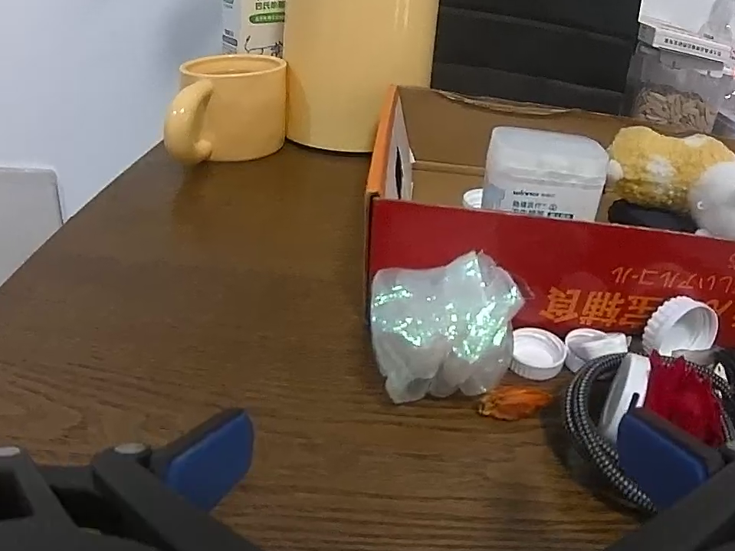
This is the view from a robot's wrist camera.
How much jaw opening does the iridescent plastic bag @ (442, 325) require? (Unit: cm) Number only. 5.8
Quick one: depth of the iridescent plastic bag @ (442, 325)? (Unit: cm) Number only. 21.7
